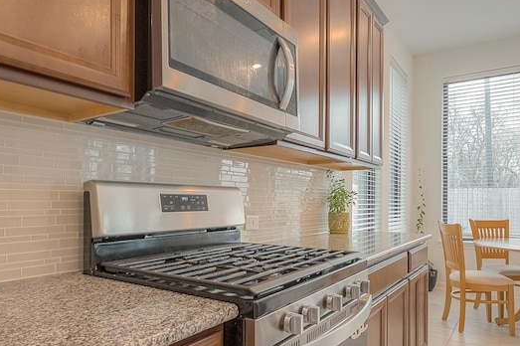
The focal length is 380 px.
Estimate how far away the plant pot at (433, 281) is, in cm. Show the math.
Opposite edges: (432, 268), (432, 291)
True span ~ 27.4 cm
Span in pixels = 291 - 268 = 23 px
Distance = focal length * true span / span in pixels = 380 * 27.4 / 23 = 452.7 cm
